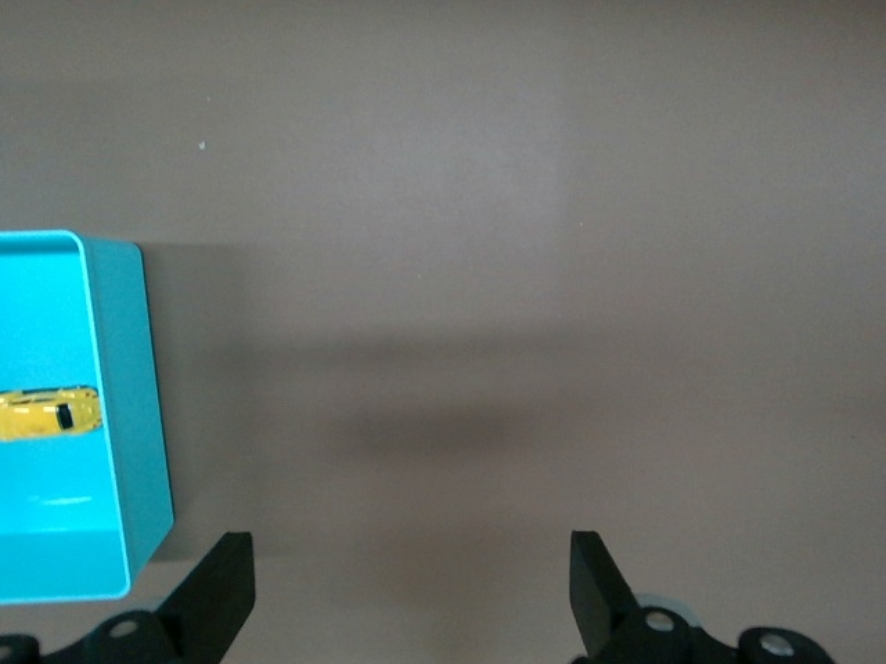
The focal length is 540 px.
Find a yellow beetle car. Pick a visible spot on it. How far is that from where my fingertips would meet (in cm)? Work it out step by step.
Where the fingertips would meet: at (413, 540), depth ≈ 16.4 cm
Yellow beetle car: at (32, 414), depth ≈ 49.8 cm
Forward = object depth − fingertip depth = 49.8 − 16.4 = 33.4 cm
Right of the fingertips ≈ -37.8 cm
Down from the fingertips ≈ 0.9 cm
Distance = √(forward² + right² + down²) = √(33.4² + (-37.8)² + 0.9²) = 50.5 cm
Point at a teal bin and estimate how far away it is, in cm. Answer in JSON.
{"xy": [85, 497], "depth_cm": 56.3}
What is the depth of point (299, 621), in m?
0.599
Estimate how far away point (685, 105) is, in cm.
50.2
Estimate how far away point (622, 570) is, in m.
0.597
